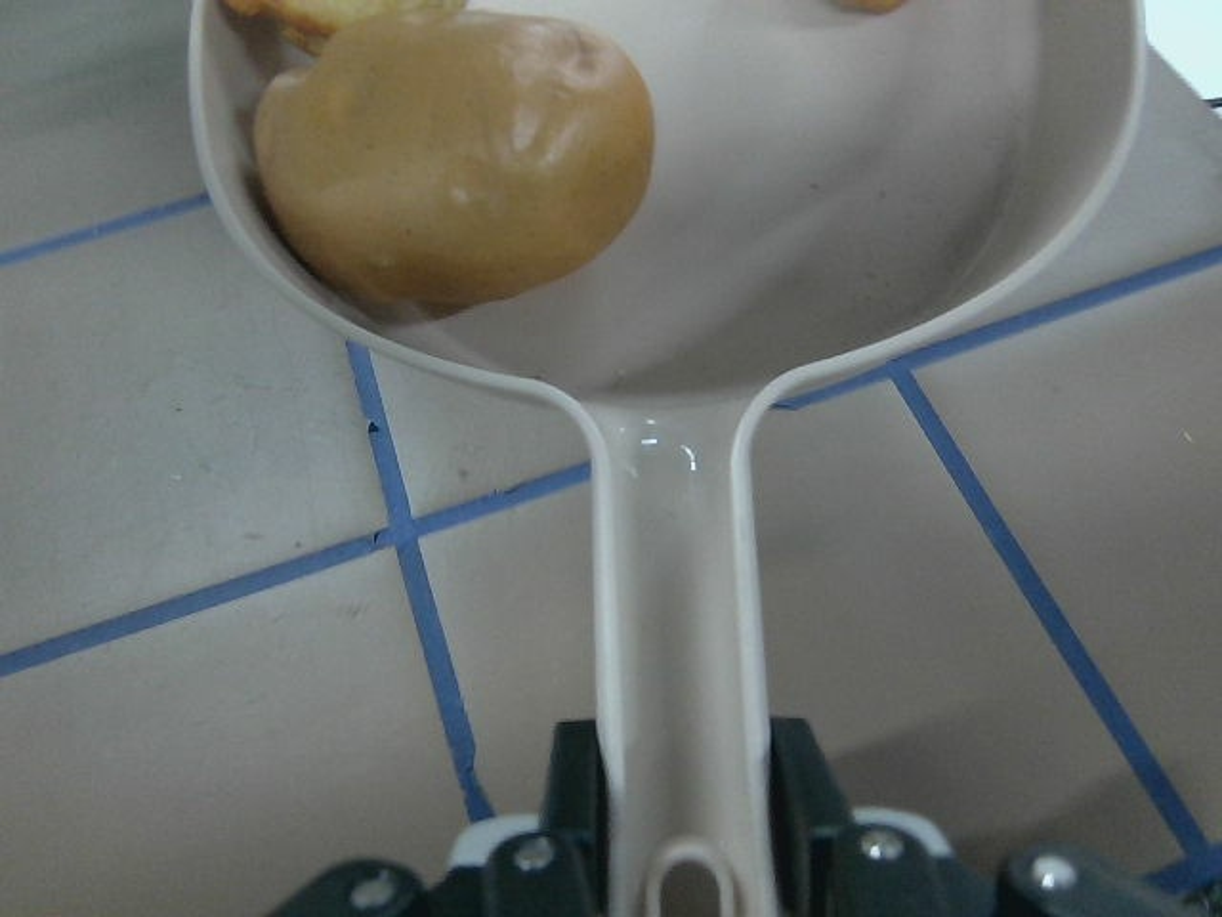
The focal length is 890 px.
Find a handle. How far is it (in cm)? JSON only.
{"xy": [676, 583], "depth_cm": 15.6}
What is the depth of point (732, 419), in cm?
16.3
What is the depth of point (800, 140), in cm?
23.6
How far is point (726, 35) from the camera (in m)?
0.244
